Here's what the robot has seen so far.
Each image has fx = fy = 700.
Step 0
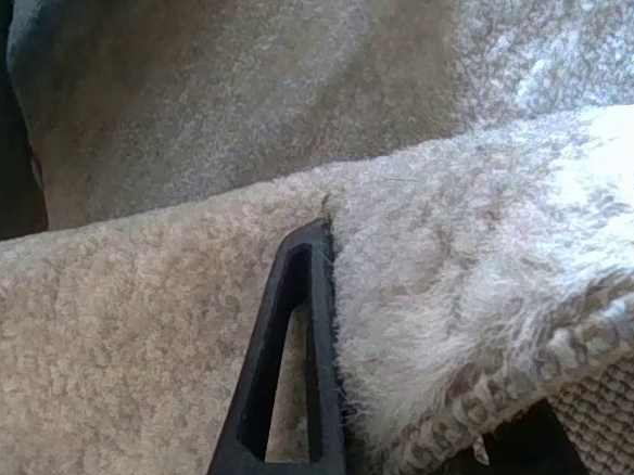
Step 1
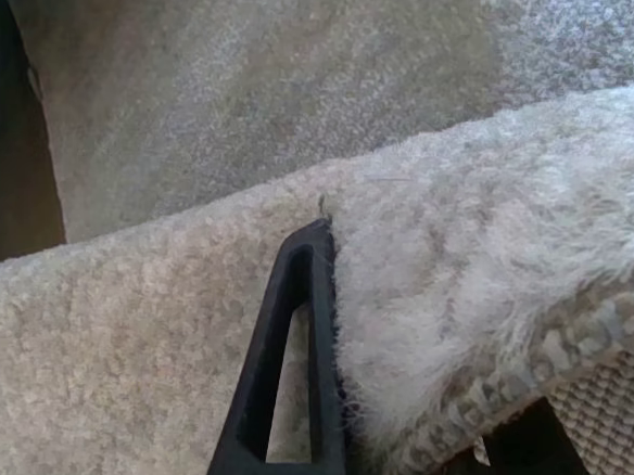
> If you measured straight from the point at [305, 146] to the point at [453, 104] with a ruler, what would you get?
They're about 7.2 centimeters apart.
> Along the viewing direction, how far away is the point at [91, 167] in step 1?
About 44.2 centimeters from the camera.
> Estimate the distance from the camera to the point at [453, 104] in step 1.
Somewhere near 22.2 centimeters.
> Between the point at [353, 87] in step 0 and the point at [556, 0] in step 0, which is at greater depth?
the point at [353, 87] in step 0
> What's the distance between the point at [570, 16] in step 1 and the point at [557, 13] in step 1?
Approximately 0.4 centimeters.
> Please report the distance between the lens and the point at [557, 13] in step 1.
The point at [557, 13] in step 1 sits about 19.7 centimeters away.
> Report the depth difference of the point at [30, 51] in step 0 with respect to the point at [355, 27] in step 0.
Just about 28.1 centimeters.
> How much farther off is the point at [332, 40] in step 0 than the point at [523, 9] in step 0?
Just about 6.5 centimeters.
